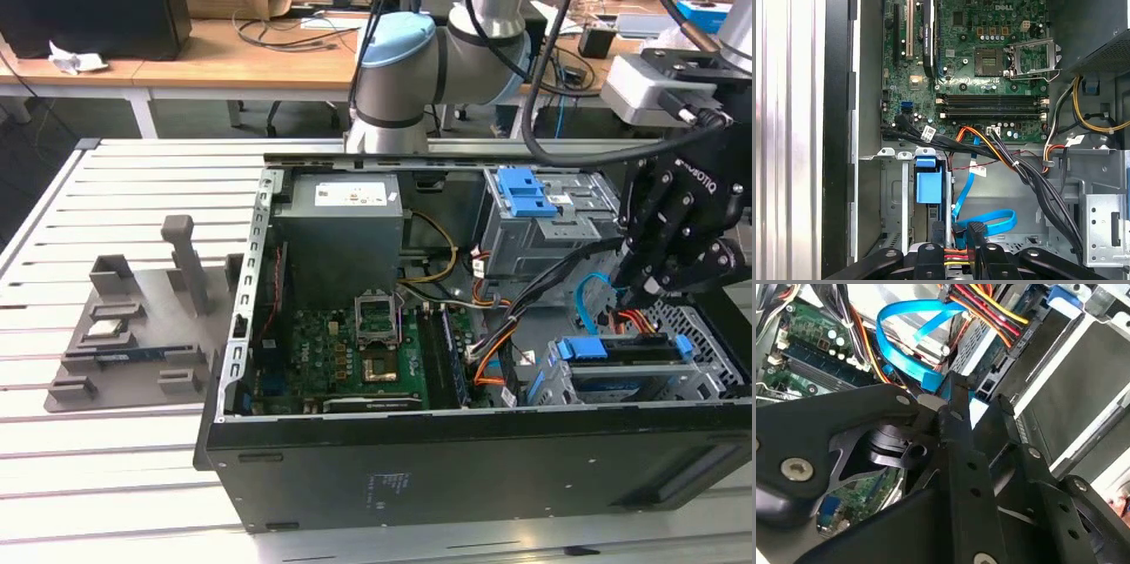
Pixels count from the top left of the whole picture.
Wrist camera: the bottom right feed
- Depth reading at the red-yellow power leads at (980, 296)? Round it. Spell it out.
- Seventeen centimetres.
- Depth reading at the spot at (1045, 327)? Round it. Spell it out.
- Eighteen centimetres.
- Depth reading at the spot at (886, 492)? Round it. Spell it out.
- Thirty-five centimetres.
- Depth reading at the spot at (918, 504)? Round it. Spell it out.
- Eight centimetres.
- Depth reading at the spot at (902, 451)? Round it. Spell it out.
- Eleven centimetres.
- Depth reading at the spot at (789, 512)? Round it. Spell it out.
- Seven centimetres.
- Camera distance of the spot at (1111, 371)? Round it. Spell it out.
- Twenty-three centimetres.
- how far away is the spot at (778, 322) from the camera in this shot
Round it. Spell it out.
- Thirty-two centimetres.
